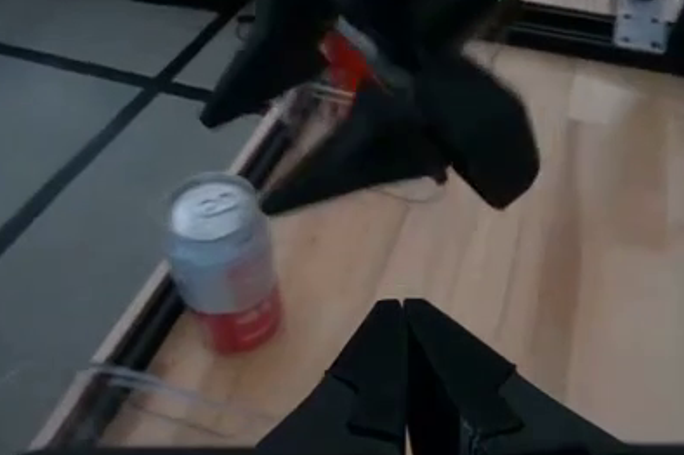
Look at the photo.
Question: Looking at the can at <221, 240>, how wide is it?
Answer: About 6.0 centimeters

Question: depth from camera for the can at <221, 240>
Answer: About 31.0 centimeters

